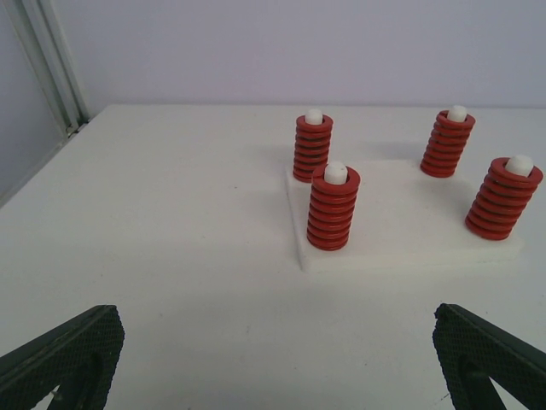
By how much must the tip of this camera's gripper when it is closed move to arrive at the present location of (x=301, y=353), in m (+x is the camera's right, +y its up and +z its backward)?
(0.016, -0.046, -0.091)

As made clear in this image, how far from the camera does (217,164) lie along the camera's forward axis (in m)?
0.34

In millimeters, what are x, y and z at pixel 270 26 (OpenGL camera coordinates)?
(-2, 220, -400)

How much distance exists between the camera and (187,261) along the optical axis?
0.780 feet

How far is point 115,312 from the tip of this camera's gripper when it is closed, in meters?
0.05

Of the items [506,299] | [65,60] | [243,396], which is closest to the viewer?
[243,396]

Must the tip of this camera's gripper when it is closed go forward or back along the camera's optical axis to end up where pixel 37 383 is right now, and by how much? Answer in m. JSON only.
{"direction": "back", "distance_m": 0.030}

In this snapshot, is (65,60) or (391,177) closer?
(391,177)

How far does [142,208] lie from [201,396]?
16.7cm

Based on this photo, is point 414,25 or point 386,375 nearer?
point 386,375

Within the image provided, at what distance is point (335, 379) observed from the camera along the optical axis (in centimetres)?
17.5

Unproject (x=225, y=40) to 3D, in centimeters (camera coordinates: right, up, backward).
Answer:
(-5.7, 20.8, -41.2)

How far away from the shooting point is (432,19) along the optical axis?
0.39m

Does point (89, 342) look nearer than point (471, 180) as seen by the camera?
Yes

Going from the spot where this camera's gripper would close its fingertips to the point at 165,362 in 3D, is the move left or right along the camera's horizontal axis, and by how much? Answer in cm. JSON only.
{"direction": "left", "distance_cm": 5.9}

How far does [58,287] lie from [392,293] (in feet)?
0.72

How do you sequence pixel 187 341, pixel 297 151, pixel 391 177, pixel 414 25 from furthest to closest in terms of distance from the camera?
pixel 414 25 → pixel 391 177 → pixel 297 151 → pixel 187 341

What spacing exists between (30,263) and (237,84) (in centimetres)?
32.0

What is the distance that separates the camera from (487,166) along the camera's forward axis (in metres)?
0.34

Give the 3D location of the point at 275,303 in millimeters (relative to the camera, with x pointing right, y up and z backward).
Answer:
(2, -60, -211)

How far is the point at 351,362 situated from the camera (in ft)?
0.59

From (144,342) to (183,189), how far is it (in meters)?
0.15

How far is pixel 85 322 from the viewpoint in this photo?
0.08 m

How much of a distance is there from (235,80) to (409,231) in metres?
0.31

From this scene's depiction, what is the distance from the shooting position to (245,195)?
0.30m

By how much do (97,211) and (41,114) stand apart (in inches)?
9.57

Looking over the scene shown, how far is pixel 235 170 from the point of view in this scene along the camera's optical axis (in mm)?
330
